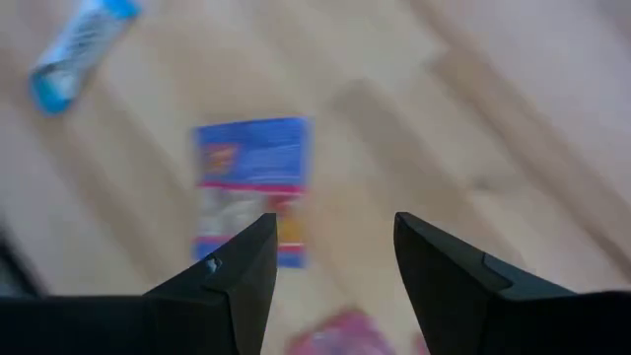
The camera's distance to the blue wrapper at x=250, y=187 comes out to 19.7 cm.
The picture puts the point at x=187, y=191 at a depth of 21.5 cm.
Looking through the camera, the point at x=262, y=234 is about 8.5 cm away.
The estimated depth of the point at x=318, y=306 from the camera is 20.2 cm.
The camera depth at the point at x=131, y=29 is 21.8 cm.
From the look of it, the point at x=240, y=182 is 19.7 cm from the camera.
The range from the camera to the point at x=287, y=217 is 20.0 cm.
